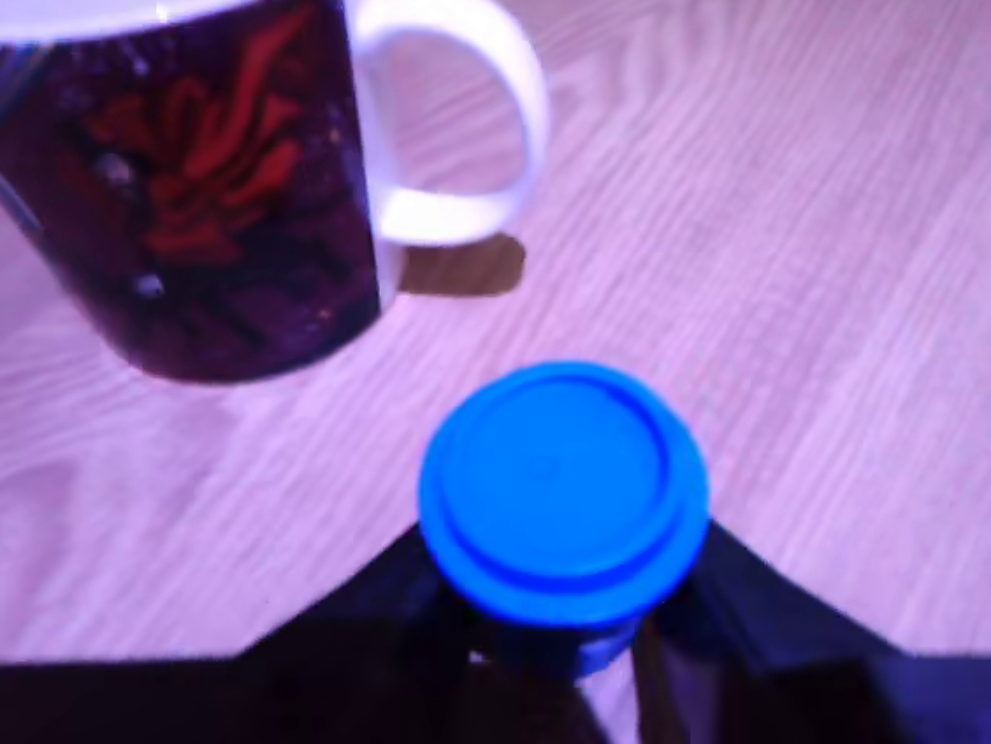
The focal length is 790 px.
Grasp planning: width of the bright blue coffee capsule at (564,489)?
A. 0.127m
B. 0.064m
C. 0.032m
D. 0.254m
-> C
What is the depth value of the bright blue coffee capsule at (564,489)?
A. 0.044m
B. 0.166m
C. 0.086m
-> C
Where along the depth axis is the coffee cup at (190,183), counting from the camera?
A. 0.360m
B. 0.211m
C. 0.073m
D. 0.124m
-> D
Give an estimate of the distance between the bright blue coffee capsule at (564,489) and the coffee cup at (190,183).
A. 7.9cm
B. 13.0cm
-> A
